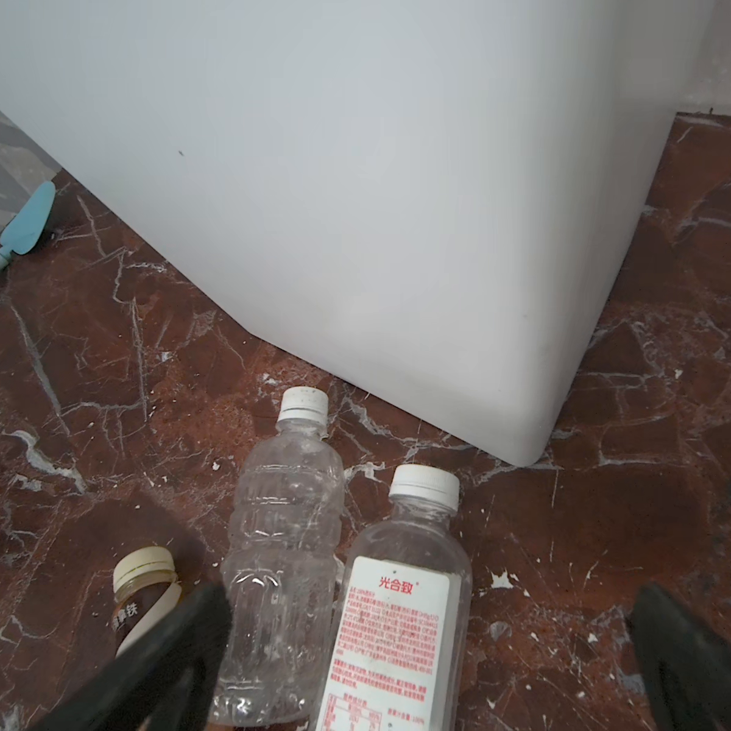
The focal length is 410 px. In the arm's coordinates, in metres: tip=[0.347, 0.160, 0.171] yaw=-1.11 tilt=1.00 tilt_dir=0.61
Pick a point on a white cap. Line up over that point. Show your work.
White cap: pixel (421, 480)
Spot straight below the gripper: (482, 611)
Error right in the picture: about -0.026 m
Error up in the picture: about 0.059 m
Picture right, in the arm's axes = (cos(yaw), sin(yaw)) = (cos(-1.11), sin(-1.11)) = (0.445, -0.896)
Picture up, in the arm's axes = (-sin(yaw), cos(yaw)) = (0.896, 0.445)
Move = error right * picture right + error up * picture up = -0.026 * (0.445, -0.896) + 0.059 * (0.896, 0.445) = (0.041, 0.050) m
Goal = tip + move = (0.347, 0.160) + (0.041, 0.050) = (0.388, 0.210) m
Length of the move = sqrt(0.041^2 + 0.050^2) = 0.065 m
Lined up before the move (within 0.02 m)? 0.065 >= 0.02, so no
